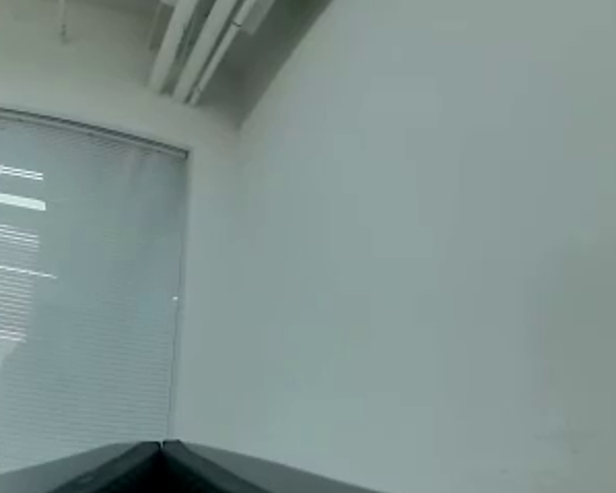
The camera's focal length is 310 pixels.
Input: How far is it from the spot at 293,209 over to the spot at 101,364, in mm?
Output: 1012 millimeters
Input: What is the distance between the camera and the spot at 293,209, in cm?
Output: 130.2 centimeters
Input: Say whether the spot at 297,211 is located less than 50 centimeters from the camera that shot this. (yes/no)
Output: No
